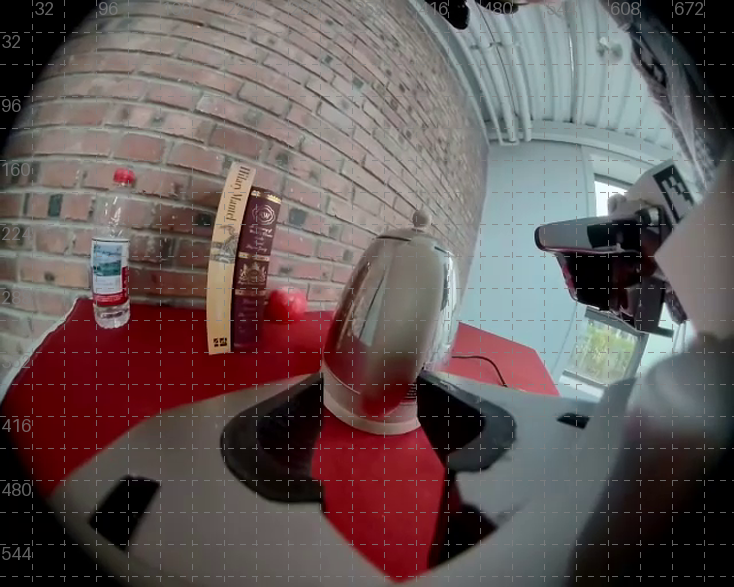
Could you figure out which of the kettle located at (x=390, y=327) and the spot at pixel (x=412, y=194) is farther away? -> The spot at pixel (x=412, y=194).
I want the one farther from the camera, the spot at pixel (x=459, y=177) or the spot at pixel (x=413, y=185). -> The spot at pixel (x=459, y=177).
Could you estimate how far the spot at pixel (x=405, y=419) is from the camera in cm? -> Roughly 15 centimetres.
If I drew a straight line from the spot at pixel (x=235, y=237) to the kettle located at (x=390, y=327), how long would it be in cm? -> Roughly 20 centimetres.
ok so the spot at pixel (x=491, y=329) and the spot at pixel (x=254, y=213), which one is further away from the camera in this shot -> The spot at pixel (x=491, y=329).
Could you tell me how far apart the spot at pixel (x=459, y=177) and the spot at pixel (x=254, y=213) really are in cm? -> Roughly 121 centimetres.
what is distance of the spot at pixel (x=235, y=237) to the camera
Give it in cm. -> Roughly 17 centimetres.
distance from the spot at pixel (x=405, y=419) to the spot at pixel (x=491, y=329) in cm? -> Roughly 171 centimetres.
